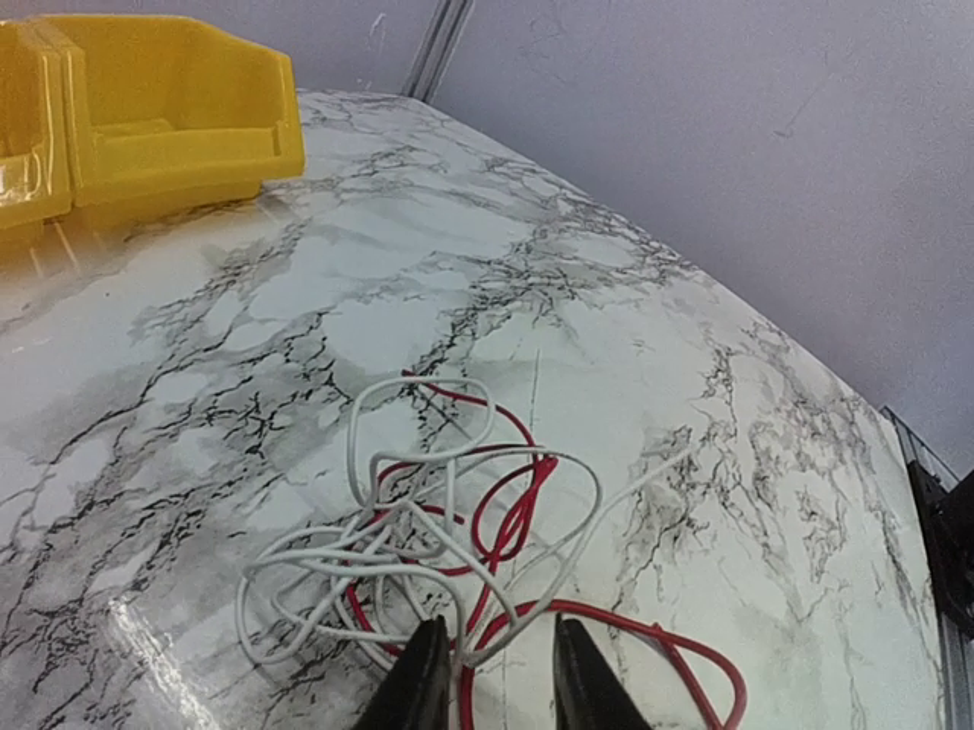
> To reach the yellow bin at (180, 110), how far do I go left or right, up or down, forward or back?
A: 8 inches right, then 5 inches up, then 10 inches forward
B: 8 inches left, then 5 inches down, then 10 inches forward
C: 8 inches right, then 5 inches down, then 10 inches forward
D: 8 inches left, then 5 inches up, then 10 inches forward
D
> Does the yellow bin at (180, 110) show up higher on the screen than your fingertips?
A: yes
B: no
A
